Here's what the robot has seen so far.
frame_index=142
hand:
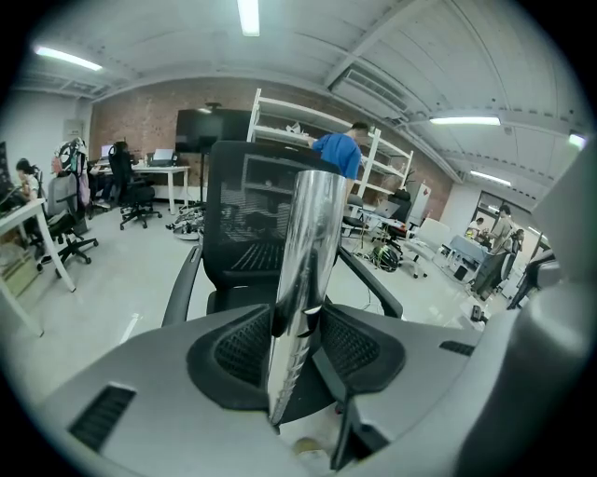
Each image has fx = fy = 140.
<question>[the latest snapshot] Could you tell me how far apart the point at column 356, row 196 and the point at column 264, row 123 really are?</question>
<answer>2.17 meters</answer>
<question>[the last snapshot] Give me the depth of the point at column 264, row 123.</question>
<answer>2.19 meters</answer>
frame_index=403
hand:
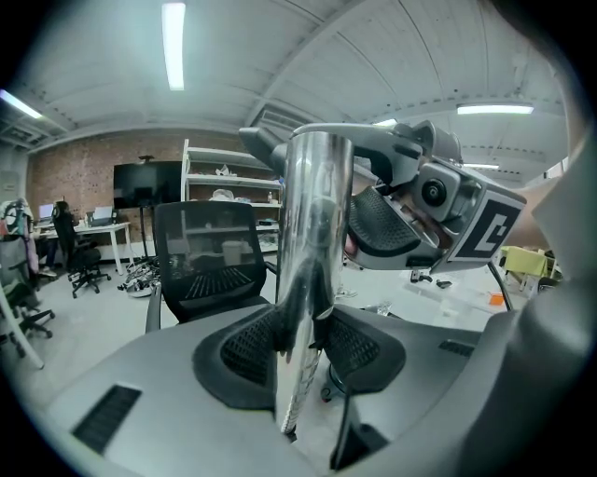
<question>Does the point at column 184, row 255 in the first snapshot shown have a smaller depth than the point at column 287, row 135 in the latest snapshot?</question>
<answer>Yes</answer>
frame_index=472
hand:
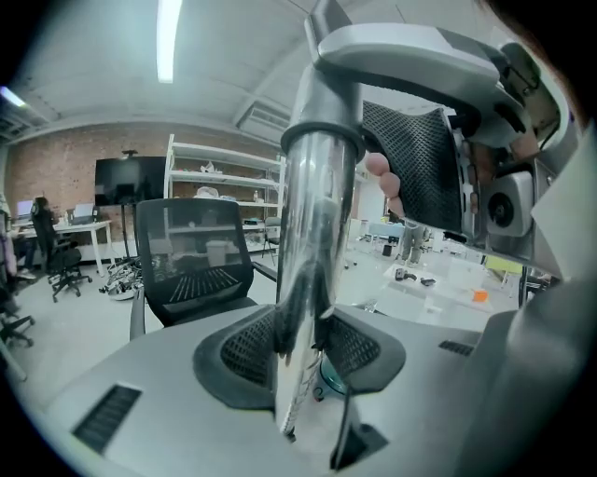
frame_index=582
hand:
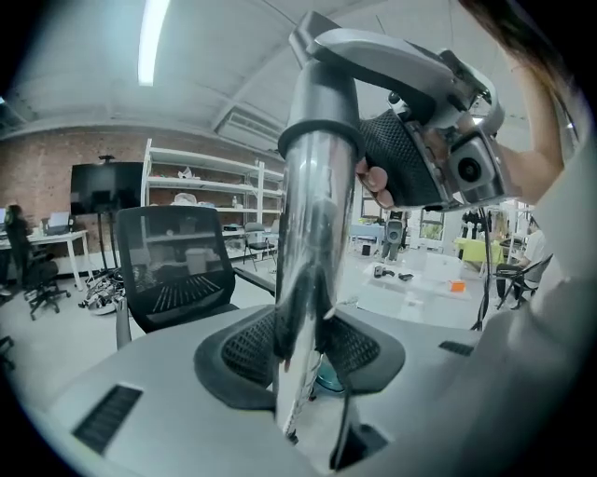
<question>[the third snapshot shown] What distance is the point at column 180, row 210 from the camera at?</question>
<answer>0.53 meters</answer>
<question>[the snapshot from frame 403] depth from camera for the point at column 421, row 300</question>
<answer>0.98 meters</answer>
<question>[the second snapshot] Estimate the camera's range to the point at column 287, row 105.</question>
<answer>2.08 meters</answer>
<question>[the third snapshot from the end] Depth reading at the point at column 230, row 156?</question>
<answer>2.23 meters</answer>
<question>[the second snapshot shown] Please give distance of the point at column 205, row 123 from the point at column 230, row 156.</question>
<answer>1.11 meters</answer>
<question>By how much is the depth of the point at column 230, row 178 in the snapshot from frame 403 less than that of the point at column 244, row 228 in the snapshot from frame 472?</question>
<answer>0.43 meters</answer>
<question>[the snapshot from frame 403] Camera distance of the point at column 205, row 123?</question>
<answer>2.14 meters</answer>
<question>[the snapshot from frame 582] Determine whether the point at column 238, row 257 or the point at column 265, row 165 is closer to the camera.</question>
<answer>The point at column 238, row 257</answer>
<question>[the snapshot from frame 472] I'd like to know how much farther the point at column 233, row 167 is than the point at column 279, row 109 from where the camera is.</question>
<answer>0.53 meters</answer>
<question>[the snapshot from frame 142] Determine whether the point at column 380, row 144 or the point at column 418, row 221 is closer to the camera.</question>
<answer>The point at column 380, row 144</answer>
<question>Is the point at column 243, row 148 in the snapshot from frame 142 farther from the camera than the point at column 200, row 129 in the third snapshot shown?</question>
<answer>No</answer>
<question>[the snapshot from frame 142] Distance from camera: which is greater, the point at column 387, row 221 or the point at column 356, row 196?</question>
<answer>The point at column 356, row 196</answer>
